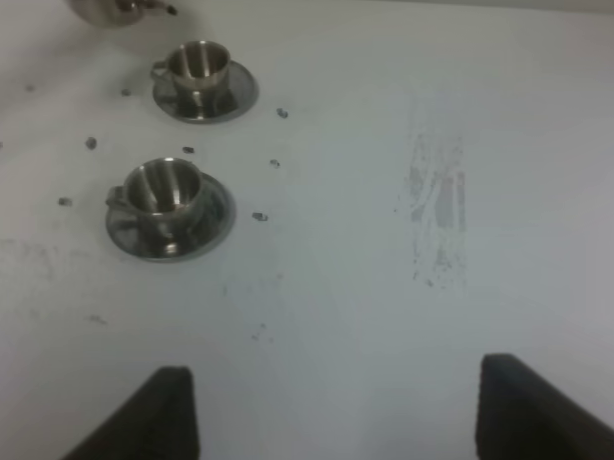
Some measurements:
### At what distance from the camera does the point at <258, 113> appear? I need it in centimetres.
56.6

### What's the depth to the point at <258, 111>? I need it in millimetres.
568

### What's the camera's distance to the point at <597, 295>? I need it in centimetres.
42.9

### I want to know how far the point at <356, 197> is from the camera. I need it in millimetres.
493

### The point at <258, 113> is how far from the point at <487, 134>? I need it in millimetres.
208

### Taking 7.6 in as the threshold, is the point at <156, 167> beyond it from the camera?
Yes.

